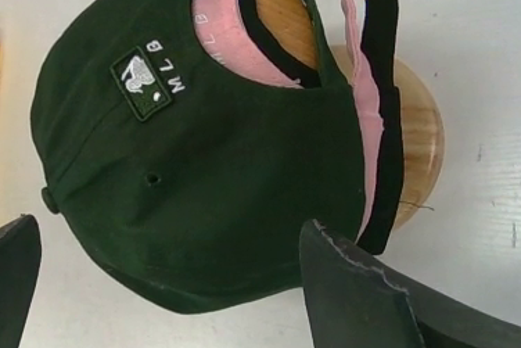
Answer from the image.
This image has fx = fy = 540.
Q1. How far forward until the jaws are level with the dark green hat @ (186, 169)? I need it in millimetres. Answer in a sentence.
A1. The along-axis distance from the fingertips to the dark green hat works out to 57 millimetres.

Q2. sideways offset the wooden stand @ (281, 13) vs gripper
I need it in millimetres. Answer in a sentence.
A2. The lateral move that lines the hand up with the wooden stand is 44 millimetres to the right.

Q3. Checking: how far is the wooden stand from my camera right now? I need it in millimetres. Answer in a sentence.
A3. Measured from the camera, the wooden stand is 229 millimetres away.

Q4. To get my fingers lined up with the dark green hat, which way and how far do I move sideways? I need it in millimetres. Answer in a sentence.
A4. In the left-right direction, the dark green hat is displaced from the claw by 4 millimetres to the right.

